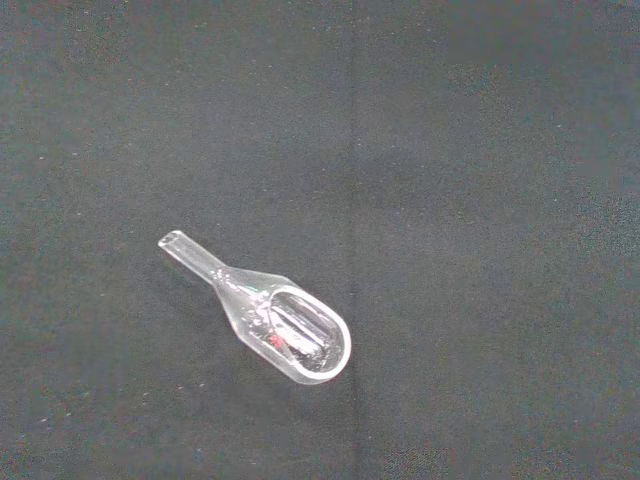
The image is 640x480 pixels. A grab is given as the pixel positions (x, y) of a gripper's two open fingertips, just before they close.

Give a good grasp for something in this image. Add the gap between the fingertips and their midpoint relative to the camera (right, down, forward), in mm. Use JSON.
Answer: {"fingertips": [[222, 369], [295, 260]], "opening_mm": 70, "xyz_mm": [-30, 34, 295]}

